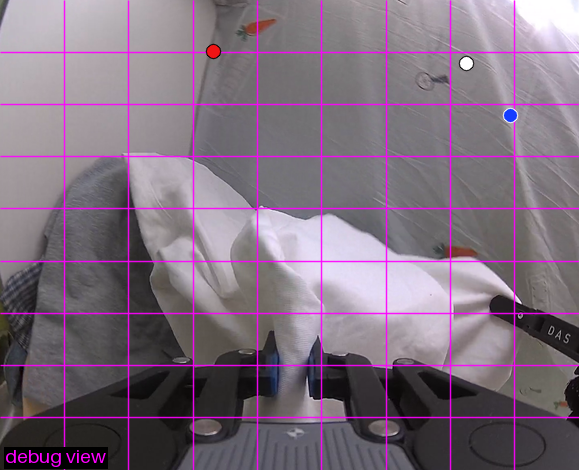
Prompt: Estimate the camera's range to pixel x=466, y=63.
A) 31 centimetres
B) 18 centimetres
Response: A)

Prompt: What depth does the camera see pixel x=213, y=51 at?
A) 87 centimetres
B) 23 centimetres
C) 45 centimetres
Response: C)

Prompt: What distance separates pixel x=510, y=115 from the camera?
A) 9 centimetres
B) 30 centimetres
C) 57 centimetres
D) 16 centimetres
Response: B)

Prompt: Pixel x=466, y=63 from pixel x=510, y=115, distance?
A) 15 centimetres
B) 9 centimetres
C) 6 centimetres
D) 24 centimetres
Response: B)

